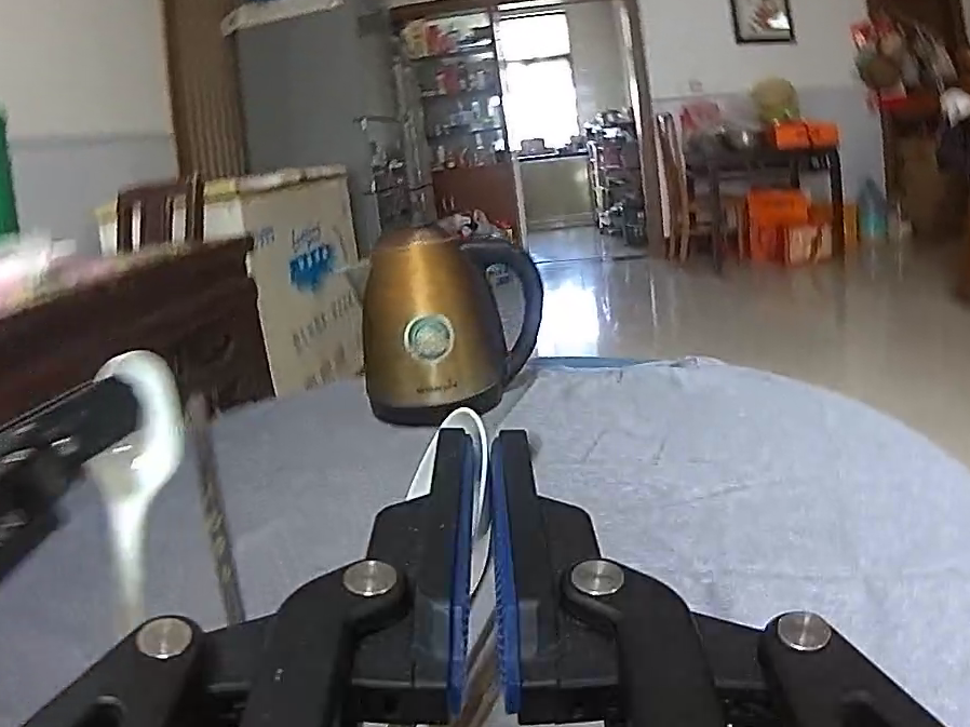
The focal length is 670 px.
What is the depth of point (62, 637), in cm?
35.5
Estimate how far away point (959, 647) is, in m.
0.25
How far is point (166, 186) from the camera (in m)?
1.53
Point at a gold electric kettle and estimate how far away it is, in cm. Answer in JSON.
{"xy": [434, 327], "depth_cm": 69.2}
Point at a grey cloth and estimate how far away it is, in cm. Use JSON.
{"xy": [764, 493], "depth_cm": 47.7}
